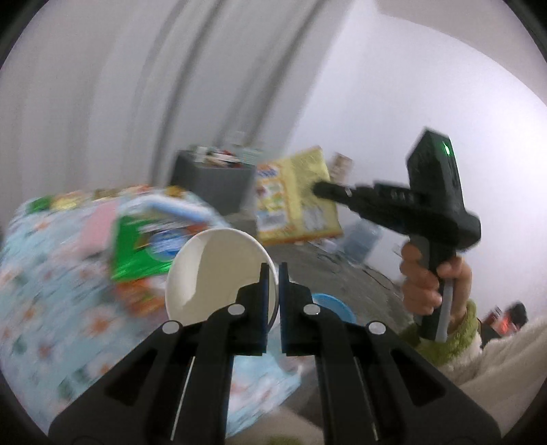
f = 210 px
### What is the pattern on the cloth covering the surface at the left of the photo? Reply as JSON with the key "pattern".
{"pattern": "floral"}

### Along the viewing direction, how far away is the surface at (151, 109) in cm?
90.7 cm

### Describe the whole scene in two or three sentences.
A person's hand holds a black gripping tool at the right, with a yellow package near its tip. On the left, a pale surface with a flower-like pattern holds a pile of items, including something green and something pink. A round white object sits behind the dark bars in the foreground, and the background is blurred.

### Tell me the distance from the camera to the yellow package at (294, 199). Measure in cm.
22.5 cm

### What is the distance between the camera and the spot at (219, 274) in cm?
14.3 cm

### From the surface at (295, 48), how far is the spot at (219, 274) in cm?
199.9 cm

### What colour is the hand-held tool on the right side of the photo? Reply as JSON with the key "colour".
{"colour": "black"}

